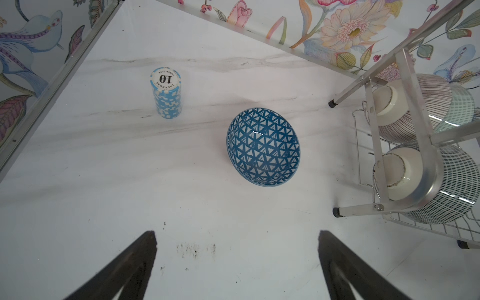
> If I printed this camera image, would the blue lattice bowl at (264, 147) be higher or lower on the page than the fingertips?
Higher.
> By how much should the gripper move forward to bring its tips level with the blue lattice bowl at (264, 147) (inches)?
8 in.
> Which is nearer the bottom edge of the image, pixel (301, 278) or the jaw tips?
Pixel (301, 278).
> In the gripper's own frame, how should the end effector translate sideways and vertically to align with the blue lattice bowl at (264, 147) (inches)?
Right 2 in / down 2 in.
